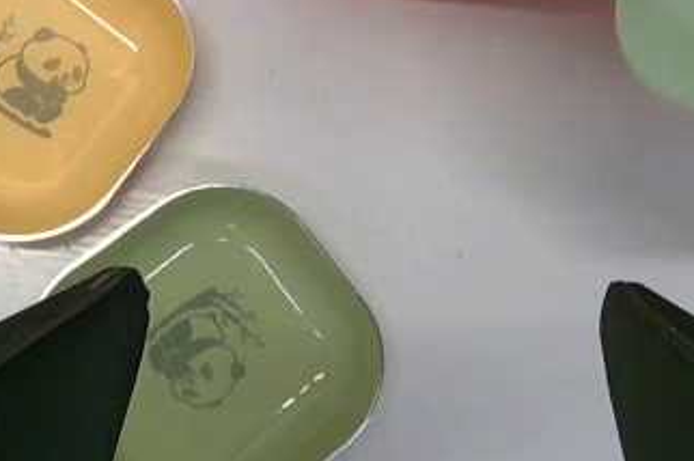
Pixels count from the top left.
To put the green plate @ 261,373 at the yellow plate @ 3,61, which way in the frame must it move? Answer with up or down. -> up
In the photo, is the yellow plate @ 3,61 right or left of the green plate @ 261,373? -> left
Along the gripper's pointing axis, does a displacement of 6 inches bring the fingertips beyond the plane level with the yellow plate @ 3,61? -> no
